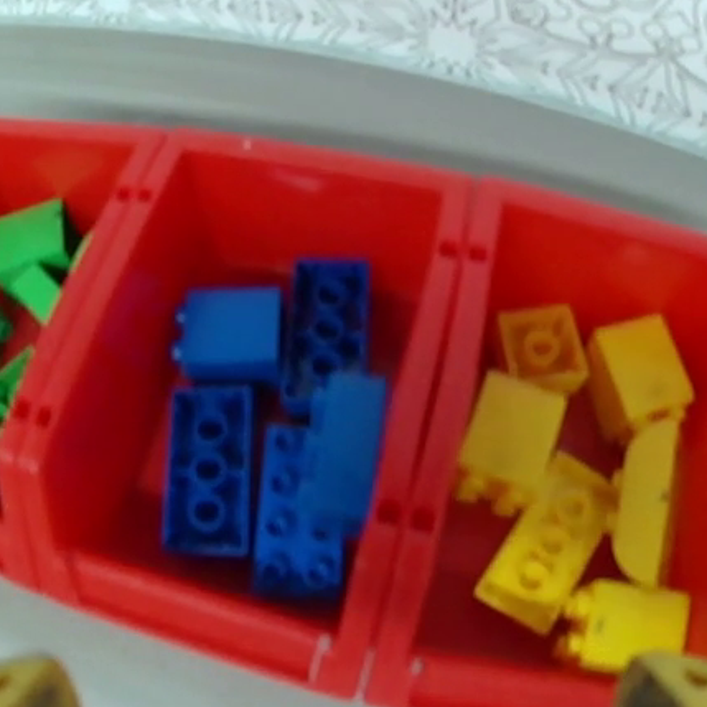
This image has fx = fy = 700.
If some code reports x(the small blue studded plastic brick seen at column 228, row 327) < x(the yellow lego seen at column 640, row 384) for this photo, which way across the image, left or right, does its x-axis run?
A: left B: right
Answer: B
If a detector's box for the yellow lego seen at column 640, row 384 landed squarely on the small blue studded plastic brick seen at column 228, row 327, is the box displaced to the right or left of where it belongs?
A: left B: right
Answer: A
